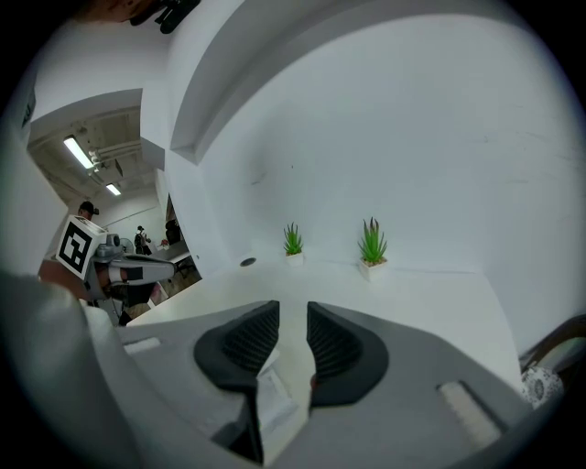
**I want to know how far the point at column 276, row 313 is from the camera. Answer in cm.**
Estimated at 10.0 centimetres.

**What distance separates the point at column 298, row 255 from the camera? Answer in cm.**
Roughly 40.0 centimetres.

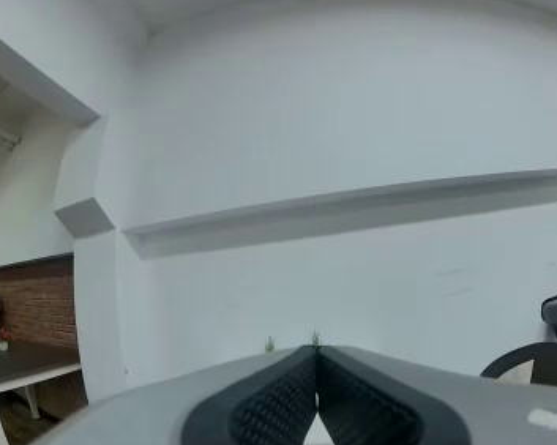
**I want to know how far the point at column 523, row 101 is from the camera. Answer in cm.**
Estimated at 88.3 centimetres.

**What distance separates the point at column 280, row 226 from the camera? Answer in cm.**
Roughly 118.8 centimetres.

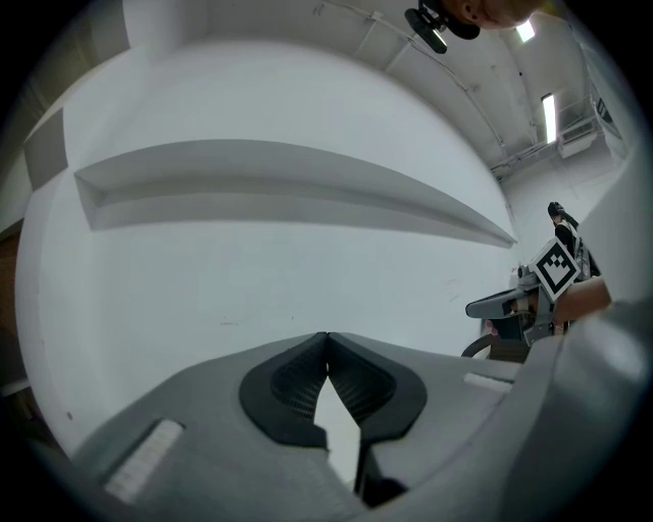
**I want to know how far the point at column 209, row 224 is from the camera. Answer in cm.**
Estimated at 38.0 centimetres.

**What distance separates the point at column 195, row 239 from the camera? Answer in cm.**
Roughly 35.9 centimetres.

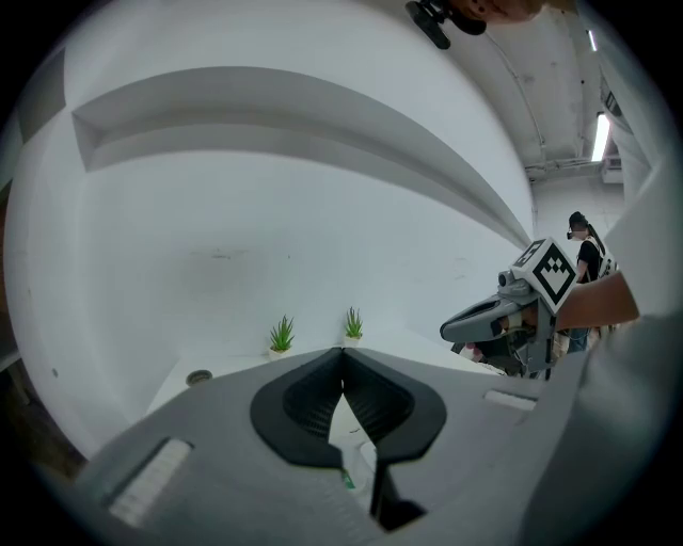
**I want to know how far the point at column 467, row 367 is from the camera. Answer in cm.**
Estimated at 36.4 centimetres.

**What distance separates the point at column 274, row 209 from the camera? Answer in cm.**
Roughly 39.7 centimetres.

